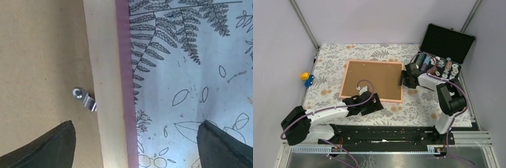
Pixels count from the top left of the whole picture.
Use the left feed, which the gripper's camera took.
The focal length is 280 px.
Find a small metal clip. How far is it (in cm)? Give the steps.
Pixel: (85, 98)
Edge pixels: (74, 88), (96, 110)
Span in pixels = √((96 − 74)² + (110 − 88)²) = 31 px
Real span ≈ 1.8 cm
Depth = focal length × real span / span in pixels = 280 × 1.8 / 31 = 16.3 cm
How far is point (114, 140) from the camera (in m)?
0.17
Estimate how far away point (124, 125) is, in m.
0.16
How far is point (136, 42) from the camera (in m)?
0.15
